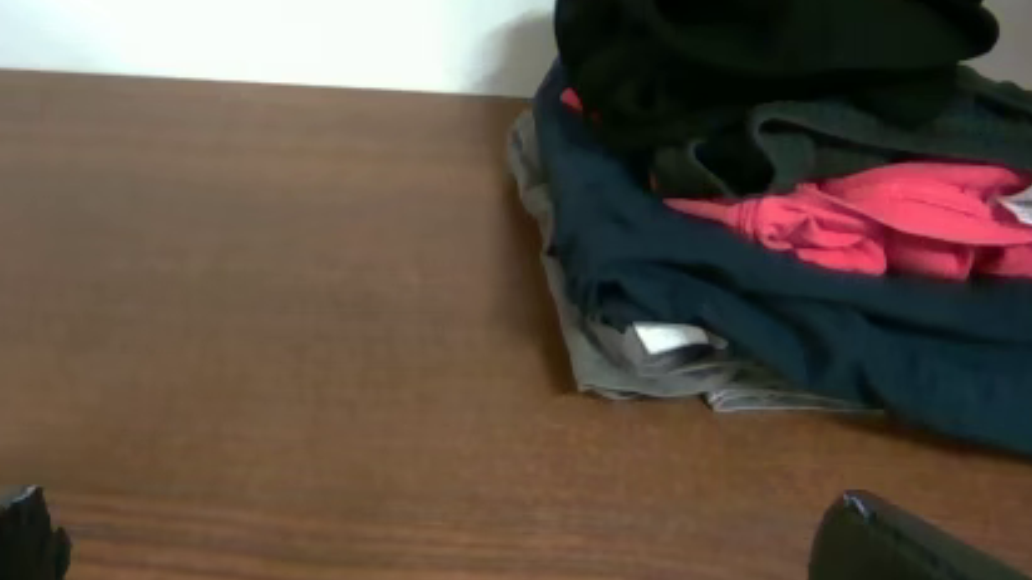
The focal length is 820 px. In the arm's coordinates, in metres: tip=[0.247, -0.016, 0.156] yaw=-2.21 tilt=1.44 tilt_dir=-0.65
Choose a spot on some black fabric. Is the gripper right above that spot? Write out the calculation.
Black fabric: pixel (1030, 367)
Where the gripper would land: below the picture
Error right in the picture ≈ 0.243 m
Error up in the picture ≈ 0.182 m
Picture right, in the arm's axes = (cos(yaw), sin(yaw)) = (cos(-2.21), sin(-2.21)) = (-0.597, -0.803)
Picture up, in the arm's axes = (-sin(yaw), cos(yaw)) = (0.803, -0.597)
Move = error right × picture right + error up × picture up = 0.243 × (-0.597, -0.803) + 0.182 × (0.803, -0.597) = (0.001, -0.304) m
Goal = tip + move = (0.247, -0.016) + (0.001, -0.304) = (0.248, -0.320) m
Distance to move = √(0.001² + (-0.304)²) = 0.304 m
Lined up (within 0.02 m)? 0.304 ≥ 0.02, so no
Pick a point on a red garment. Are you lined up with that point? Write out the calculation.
Red garment: pixel (912, 219)
Where the gripper would land: below the picture
Error right in the picture ≈ 0.207 m
Error up in the picture ≈ 0.233 m
Picture right, in the arm's axes = (cos(yaw), sin(yaw)) = (cos(-2.21), sin(-2.21)) = (-0.597, -0.803)
Picture up, in the arm's axes = (-sin(yaw), cos(yaw)) = (0.803, -0.597)
Move = error right × picture right + error up × picture up = 0.207 × (-0.597, -0.803) + 0.233 × (0.803, -0.597) = (0.064, -0.305) m
Goal = tip + move = (0.247, -0.016) + (0.064, -0.305) = (0.311, -0.321) m
Distance to move = √(0.064² + (-0.305)²) = 0.312 m
Lined up (within 0.02 m)? 0.312 ≥ 0.02, so no
